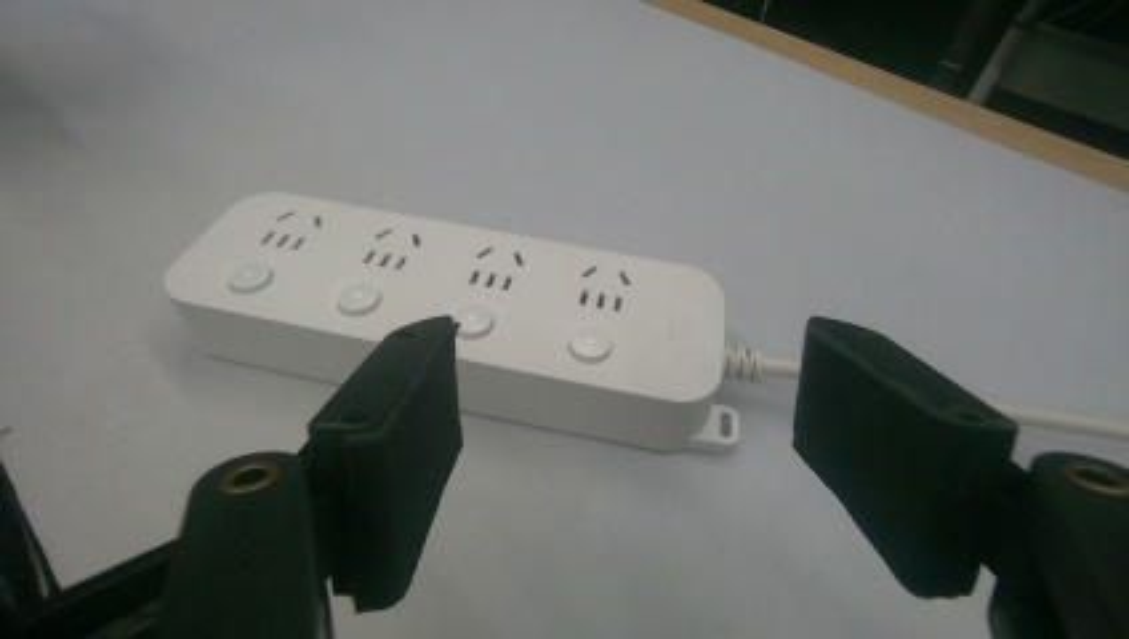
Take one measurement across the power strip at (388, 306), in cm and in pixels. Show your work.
Actual span: about 20.4 cm
Edge pixels: (171, 267), (723, 367)
Apparent span = sqrt((723 - 171)^2 + (367 - 267)^2) = 561 px
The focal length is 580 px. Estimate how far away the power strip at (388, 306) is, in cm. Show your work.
Distance from the camera = focal length * actual span / apparent span = 580 * 20.4 / 561 = 21.1 cm
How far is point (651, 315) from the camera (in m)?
0.212
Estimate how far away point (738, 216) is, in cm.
31.1
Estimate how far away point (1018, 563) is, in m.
0.066
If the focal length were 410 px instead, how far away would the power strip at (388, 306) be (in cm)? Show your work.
Distance from the camera = focal length * actual span / apparent span = 410 * 20.4 / 561 = 14.9 cm
